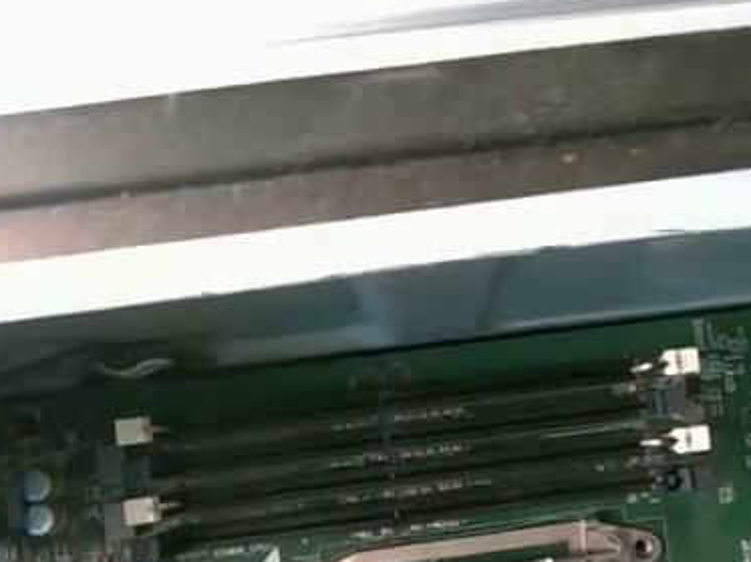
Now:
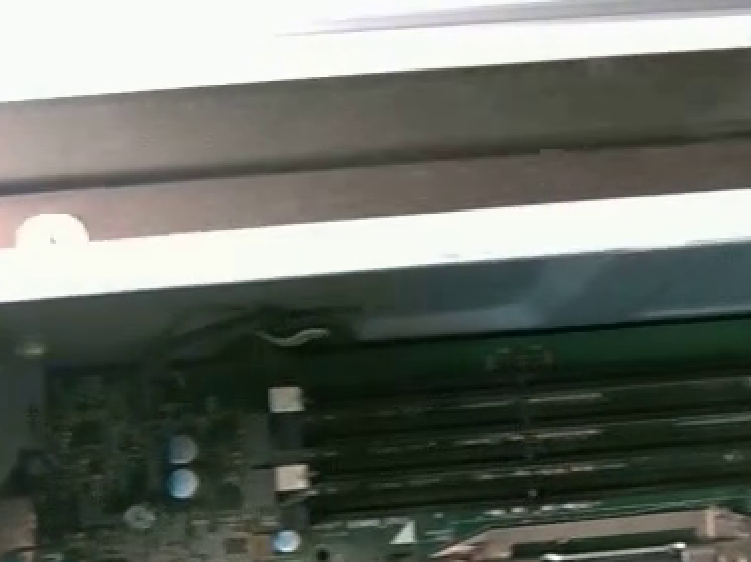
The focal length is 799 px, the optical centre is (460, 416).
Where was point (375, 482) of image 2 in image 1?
[238, 509]
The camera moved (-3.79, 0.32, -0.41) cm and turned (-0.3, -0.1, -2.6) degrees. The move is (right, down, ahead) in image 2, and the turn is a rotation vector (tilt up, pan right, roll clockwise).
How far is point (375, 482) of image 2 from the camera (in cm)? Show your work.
Match in image 1: (238, 509)
Lens distortion: small
Corrected for the turn = (238, 509) rotated by (0.3, 0.1, 2.6) degrees = (236, 495)
Shift in x = 236 - 375 = -139 px
Pixels from centre = 236 - 460 = -224 px
Depth = (focal length × move right - pixels from centre × move ahead) / shift = (799 × (-3.79) - (-224) × (-0.41)) / (-139) = (-3028.21 - 91.84) / (-139) = -3120.05 / (-139) = 22.4 cm
